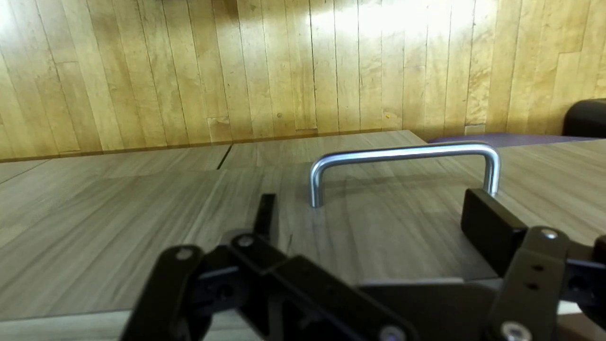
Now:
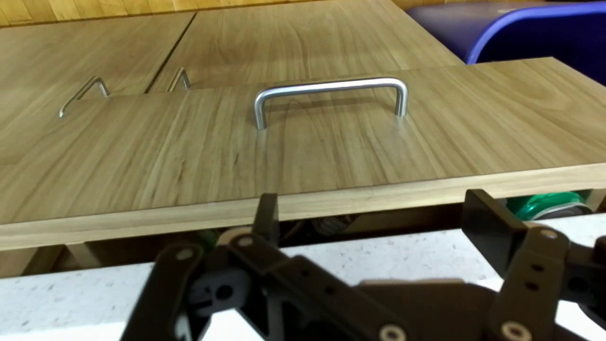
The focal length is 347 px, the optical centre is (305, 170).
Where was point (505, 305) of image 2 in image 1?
on the gripper
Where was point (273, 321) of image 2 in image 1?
on the gripper
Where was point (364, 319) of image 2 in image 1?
on the gripper
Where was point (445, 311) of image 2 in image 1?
on the gripper
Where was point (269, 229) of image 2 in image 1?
on the gripper
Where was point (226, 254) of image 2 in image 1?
on the gripper
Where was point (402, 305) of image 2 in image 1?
on the gripper
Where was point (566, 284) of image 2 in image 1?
on the gripper
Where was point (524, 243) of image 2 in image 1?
on the gripper
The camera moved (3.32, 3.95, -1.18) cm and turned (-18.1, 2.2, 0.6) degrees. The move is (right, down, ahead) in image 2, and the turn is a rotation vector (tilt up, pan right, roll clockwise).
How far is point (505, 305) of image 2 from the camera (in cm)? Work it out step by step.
In image 1: it moves with the camera, so can't triangulate
Depth by eye ≈ 7.8 cm
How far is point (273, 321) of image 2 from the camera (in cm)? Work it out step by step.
In image 1: it moves with the camera, so can't triangulate
Depth by eye ≈ 10.0 cm
